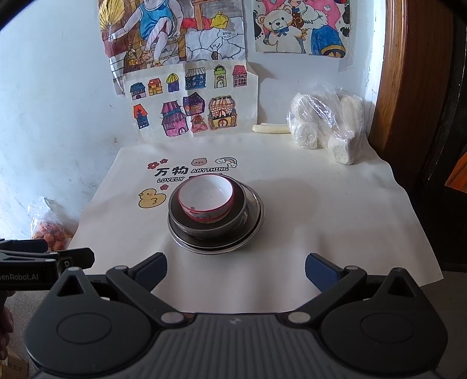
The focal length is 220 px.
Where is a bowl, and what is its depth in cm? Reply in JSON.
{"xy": [205, 196], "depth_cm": 34.1}
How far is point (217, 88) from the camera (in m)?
0.52
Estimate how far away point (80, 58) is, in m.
0.40
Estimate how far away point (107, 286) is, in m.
0.07
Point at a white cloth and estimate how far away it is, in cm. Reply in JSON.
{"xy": [352, 215], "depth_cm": 37.1}
